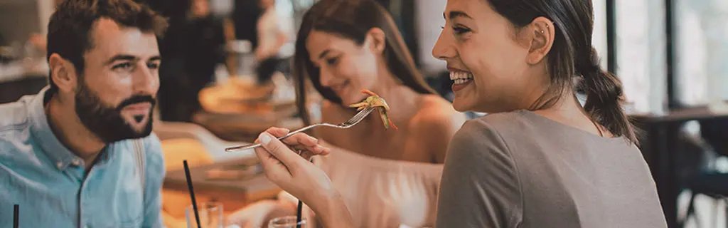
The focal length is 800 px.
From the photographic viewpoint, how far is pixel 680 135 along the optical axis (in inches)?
205

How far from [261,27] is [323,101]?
559 centimetres

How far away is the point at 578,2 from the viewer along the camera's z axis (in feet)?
4.50

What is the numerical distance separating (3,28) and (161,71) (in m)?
3.21

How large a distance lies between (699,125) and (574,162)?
4.33 metres

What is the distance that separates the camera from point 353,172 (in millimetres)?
2234

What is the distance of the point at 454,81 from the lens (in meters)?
1.48

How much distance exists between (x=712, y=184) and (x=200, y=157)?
2862 mm

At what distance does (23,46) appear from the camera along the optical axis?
4.82 m

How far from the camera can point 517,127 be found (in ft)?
4.25

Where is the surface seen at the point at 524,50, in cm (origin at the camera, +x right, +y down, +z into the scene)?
(27, -11, 137)

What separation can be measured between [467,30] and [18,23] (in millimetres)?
4102

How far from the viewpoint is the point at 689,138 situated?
17.4 ft

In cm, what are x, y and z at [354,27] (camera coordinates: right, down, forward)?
(-3, -23, 214)

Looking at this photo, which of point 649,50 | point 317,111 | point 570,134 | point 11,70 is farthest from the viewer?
point 649,50

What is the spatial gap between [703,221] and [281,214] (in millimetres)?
4335

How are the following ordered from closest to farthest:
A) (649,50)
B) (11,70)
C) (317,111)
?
(11,70)
(317,111)
(649,50)

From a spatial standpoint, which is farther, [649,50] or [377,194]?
[649,50]

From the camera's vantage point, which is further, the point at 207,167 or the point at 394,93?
the point at 207,167

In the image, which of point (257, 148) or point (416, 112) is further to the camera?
point (416, 112)

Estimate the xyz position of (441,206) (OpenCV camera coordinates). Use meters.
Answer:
(0.13, 0.15, 1.30)

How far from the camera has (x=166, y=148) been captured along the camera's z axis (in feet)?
9.06

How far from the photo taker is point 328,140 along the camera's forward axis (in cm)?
235
